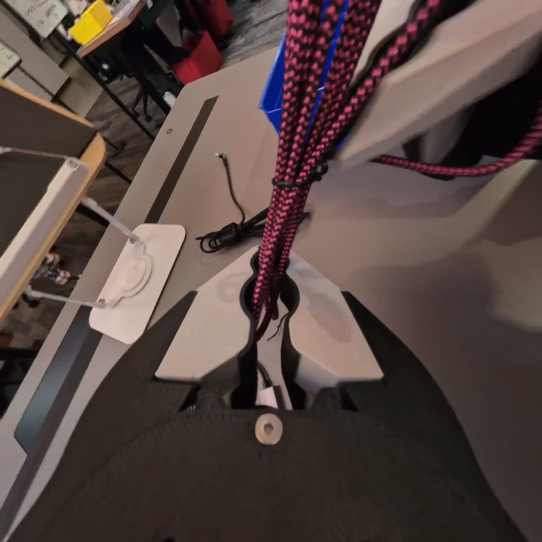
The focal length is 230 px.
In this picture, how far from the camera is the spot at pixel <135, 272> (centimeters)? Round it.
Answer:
43 centimeters.
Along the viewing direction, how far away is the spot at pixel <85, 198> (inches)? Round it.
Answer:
13 inches.
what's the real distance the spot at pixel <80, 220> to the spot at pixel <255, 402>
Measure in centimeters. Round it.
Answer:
289 centimeters.
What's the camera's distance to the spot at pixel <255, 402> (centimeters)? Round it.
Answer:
26 centimeters.
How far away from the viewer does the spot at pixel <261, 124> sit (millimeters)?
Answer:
458 millimeters.
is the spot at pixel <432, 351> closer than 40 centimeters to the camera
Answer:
Yes.
